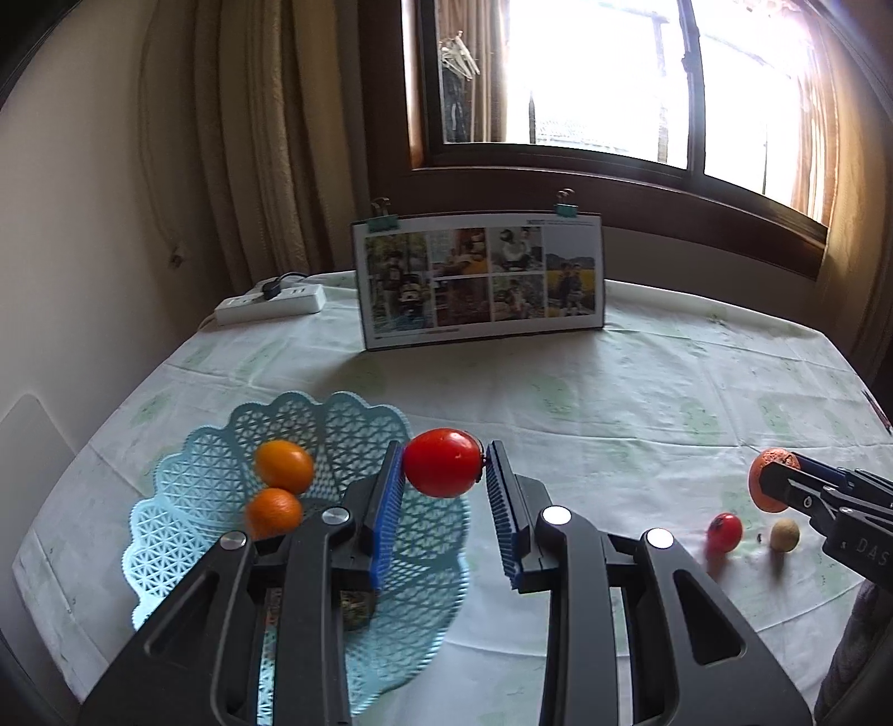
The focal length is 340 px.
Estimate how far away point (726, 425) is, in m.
0.25
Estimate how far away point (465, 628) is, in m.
0.15
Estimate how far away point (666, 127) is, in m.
0.61
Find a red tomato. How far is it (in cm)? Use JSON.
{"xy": [445, 459], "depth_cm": 10.8}
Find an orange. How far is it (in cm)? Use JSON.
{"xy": [283, 464], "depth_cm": 20.1}
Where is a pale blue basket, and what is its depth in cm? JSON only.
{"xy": [202, 485], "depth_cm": 19.5}
